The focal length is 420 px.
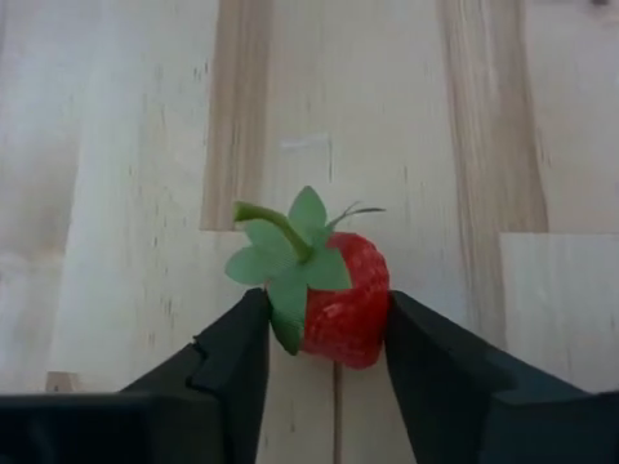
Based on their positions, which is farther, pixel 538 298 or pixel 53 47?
pixel 53 47

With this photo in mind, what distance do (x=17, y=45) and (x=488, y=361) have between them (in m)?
0.182

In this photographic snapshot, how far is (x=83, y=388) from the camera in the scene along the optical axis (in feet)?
0.397

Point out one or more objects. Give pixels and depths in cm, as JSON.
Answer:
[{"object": "small red strawberry", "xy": [346, 298], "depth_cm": 9.7}]

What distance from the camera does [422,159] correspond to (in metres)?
0.130

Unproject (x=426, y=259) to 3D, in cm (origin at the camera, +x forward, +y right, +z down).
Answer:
(12.3, 3.4, 0.8)

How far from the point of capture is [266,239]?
11.3 centimetres

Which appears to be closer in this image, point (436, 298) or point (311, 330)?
point (311, 330)

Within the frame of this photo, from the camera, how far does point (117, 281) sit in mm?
127

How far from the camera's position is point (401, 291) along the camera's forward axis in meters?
0.114

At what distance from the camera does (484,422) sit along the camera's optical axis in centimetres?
6.1

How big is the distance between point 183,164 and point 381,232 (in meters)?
0.067

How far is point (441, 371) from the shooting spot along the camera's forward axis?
7.3cm

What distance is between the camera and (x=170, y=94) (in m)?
0.140

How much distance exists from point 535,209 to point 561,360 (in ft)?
0.139

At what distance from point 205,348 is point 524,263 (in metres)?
0.095

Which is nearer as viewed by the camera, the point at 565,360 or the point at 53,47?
the point at 565,360

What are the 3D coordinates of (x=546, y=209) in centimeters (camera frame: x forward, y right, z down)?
(12.5, 6.9, -0.7)
